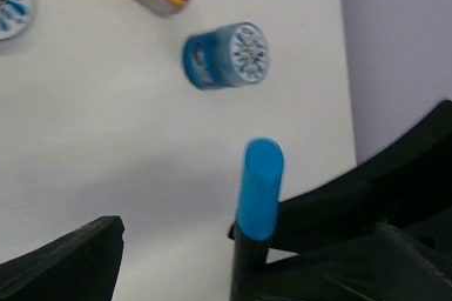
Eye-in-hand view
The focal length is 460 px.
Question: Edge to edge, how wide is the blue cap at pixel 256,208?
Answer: 0.014 m

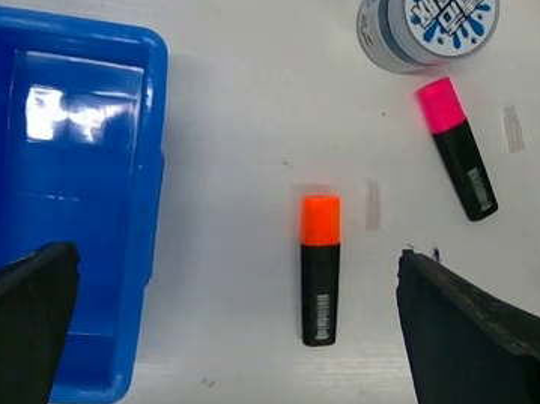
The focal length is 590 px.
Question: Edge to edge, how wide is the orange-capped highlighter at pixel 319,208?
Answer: 0.026 m

